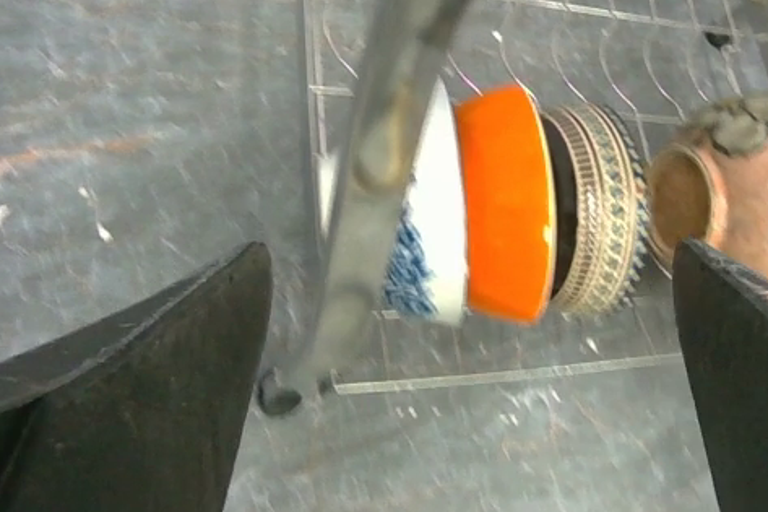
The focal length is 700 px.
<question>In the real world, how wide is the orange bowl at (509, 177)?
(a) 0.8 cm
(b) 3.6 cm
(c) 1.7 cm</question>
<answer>b</answer>
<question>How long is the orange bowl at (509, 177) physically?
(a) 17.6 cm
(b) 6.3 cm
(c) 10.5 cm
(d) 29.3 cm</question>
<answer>c</answer>
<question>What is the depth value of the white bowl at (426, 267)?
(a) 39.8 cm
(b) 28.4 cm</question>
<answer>b</answer>
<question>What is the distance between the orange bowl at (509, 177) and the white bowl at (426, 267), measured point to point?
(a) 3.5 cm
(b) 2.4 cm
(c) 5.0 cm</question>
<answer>c</answer>
